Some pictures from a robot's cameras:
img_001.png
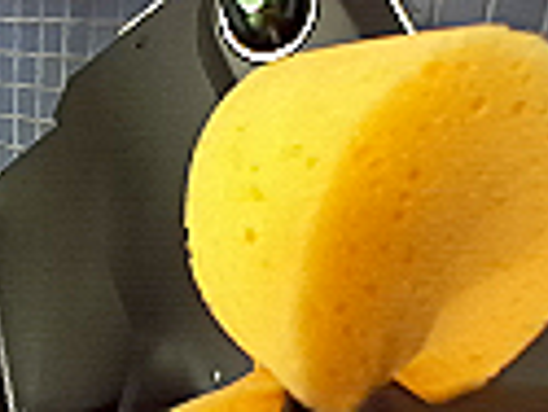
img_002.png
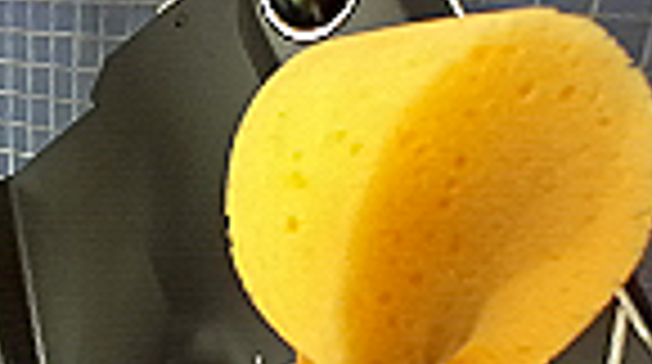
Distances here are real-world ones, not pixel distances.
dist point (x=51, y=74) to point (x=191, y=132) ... 0.55 m.
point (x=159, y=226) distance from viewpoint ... 0.26 m.
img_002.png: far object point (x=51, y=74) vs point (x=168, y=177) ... Point (x=51, y=74).
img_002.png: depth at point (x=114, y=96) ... 0.27 m.
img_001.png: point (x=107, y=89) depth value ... 0.26 m.
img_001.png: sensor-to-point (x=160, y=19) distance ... 0.23 m.
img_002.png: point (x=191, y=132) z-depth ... 0.25 m.
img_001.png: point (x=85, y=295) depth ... 0.31 m.
